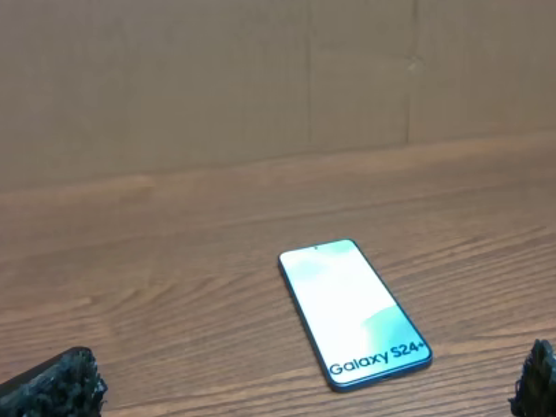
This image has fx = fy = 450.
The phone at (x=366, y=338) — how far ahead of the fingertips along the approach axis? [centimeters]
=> 17.8 centimeters
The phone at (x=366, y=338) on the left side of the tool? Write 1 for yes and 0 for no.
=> 0
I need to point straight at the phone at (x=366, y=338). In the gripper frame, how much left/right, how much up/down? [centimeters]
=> right 3.5 centimeters, down 14.8 centimeters
